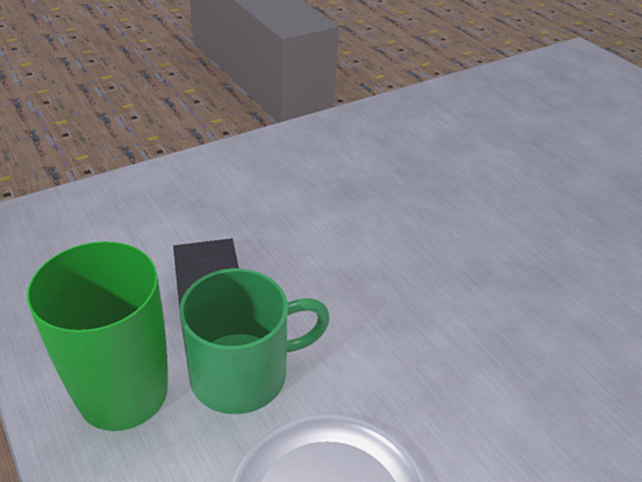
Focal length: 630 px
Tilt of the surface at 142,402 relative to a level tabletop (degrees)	85°
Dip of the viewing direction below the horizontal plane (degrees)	42°
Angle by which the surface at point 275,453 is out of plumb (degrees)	74°
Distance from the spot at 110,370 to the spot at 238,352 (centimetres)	8.4 cm
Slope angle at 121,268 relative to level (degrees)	89°
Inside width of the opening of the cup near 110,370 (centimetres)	7.9 cm
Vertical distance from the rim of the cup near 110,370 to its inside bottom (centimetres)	11.6 cm
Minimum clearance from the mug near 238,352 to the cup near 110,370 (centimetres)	1.1 cm
